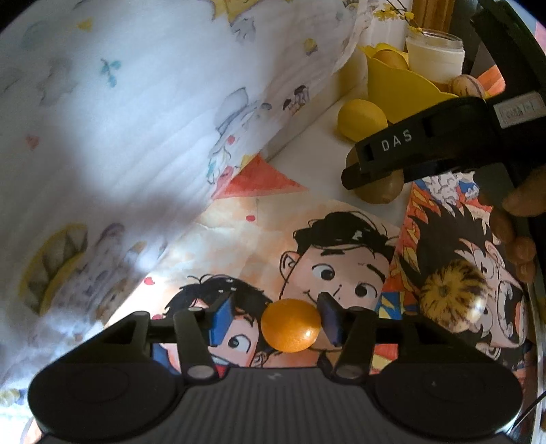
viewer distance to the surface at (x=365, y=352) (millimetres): 67
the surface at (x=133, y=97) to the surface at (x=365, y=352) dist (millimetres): 107
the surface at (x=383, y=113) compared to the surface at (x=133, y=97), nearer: surface at (x=133, y=97)
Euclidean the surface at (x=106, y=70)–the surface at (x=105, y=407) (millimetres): 88
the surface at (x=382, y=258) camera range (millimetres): 192
